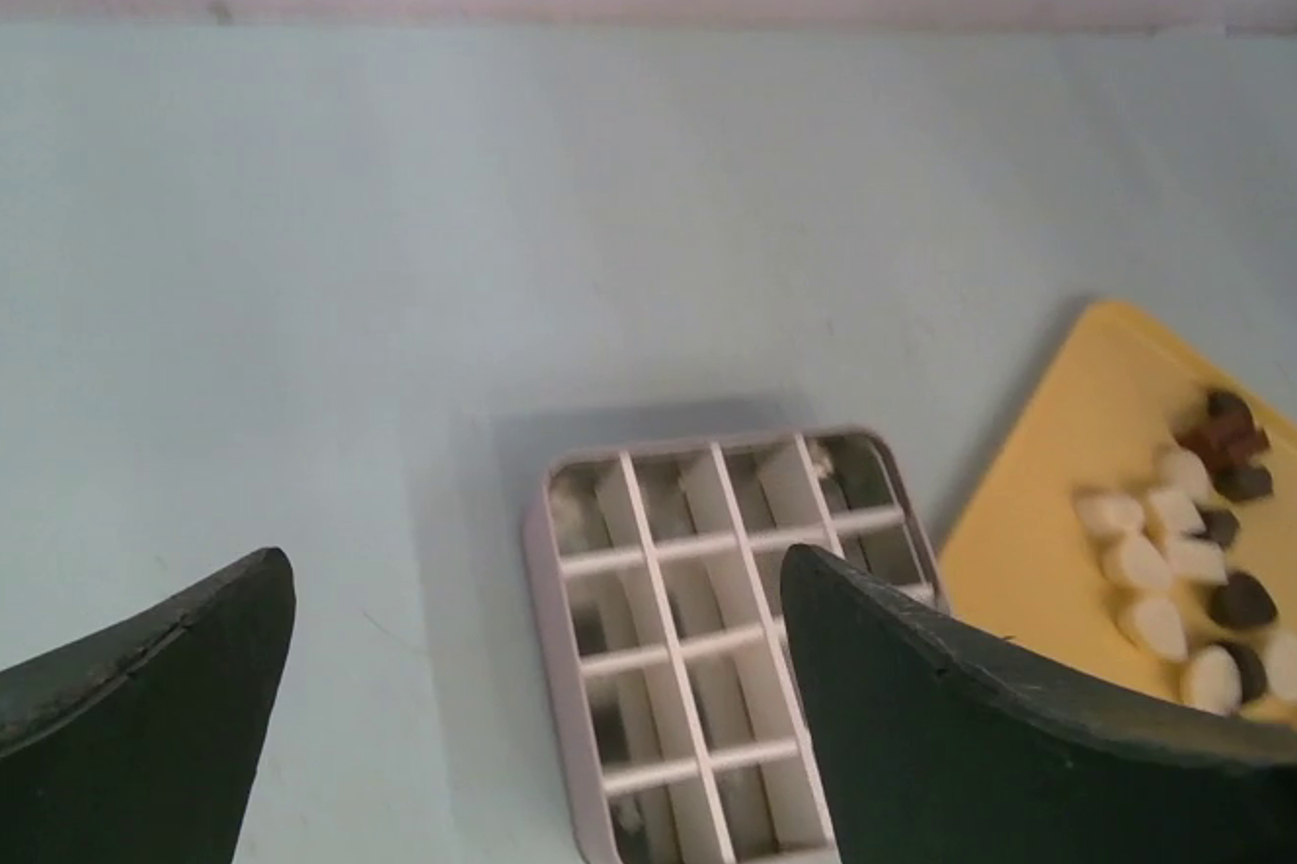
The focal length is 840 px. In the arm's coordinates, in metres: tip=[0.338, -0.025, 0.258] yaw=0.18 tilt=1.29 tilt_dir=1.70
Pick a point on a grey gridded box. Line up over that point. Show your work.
Grey gridded box: at (646, 642)
Going straight down, the gripper lands at: (440, 718)
Offset right in the picture ≈ 0.091 m
Offset up in the picture ≈ 0.032 m
Picture right, in the arm's axes = (cos(yaw), sin(yaw)) = (cos(0.18), sin(0.18)) = (0.984, 0.179)
Picture up, in the arm's axes = (-sin(yaw), cos(yaw)) = (-0.179, 0.984)
Move = offset right × picture right + offset up × picture up = 0.091 × (0.984, 0.179) + 0.032 × (-0.179, 0.984) = (0.084, 0.048) m
Target = tip + move = (0.338, -0.025) + (0.084, 0.048) = (0.422, 0.023) m
Length of the move = √(0.084² + 0.048²) = 0.097 m
Lined up already (within 0.02 m)? 0.097 ≥ 0.02, so no
